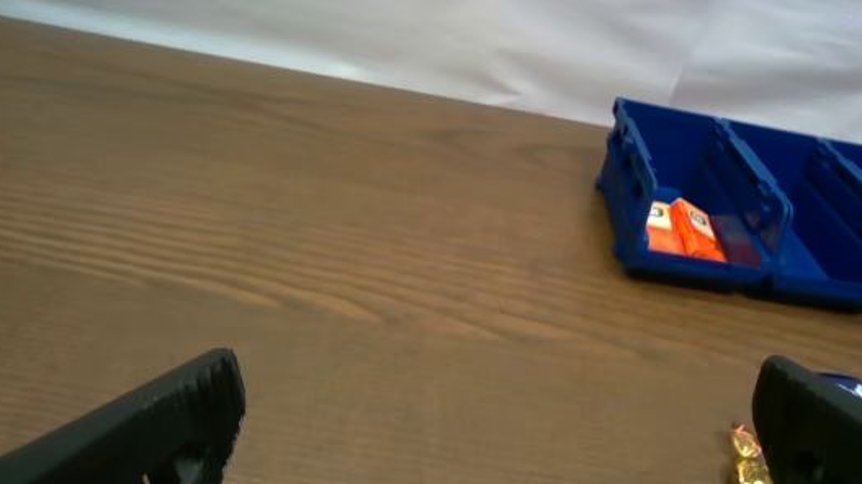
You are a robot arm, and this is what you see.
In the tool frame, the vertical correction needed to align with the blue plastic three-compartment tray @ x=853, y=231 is 143 millimetres down.
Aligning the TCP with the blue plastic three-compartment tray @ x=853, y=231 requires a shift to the right.
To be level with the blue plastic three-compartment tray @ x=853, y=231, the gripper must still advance 310 millimetres.
